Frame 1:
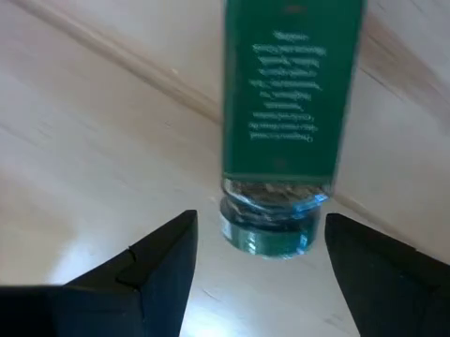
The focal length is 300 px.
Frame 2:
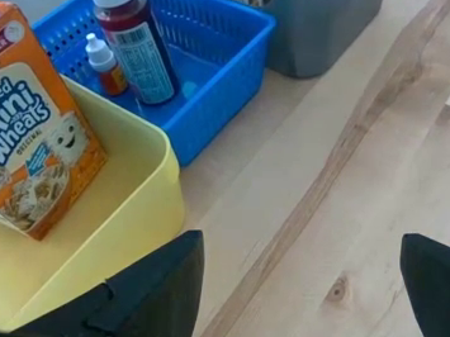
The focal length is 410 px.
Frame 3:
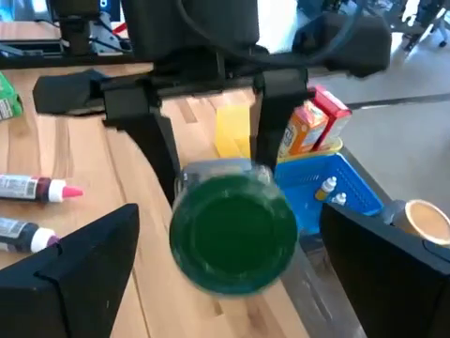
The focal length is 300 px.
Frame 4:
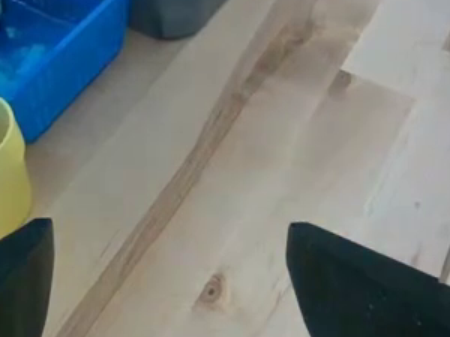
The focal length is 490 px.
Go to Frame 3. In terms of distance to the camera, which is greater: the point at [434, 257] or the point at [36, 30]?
the point at [36, 30]
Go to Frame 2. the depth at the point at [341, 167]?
10.2 in
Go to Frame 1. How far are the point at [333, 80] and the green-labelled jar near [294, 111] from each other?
0.6 in
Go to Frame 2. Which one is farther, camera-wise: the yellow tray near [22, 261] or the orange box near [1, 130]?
the yellow tray
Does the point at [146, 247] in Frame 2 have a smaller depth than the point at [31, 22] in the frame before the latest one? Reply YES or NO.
YES
